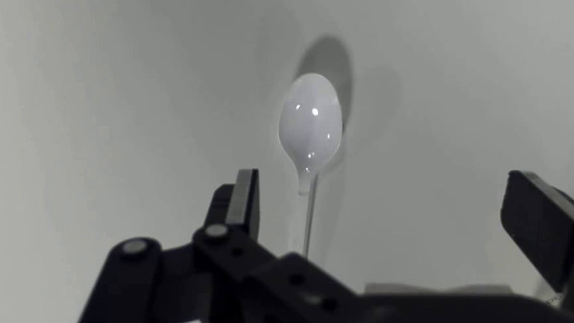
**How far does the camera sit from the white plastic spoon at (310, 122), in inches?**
The camera is 10.1 inches from the white plastic spoon at (310, 122).

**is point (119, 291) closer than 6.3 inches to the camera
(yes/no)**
yes

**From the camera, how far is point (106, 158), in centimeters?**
That's 27.7 centimeters.

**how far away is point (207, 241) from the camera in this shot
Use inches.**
Its depth is about 4.4 inches.

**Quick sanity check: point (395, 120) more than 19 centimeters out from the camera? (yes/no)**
yes

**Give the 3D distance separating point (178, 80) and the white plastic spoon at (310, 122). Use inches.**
The distance is about 3.2 inches.

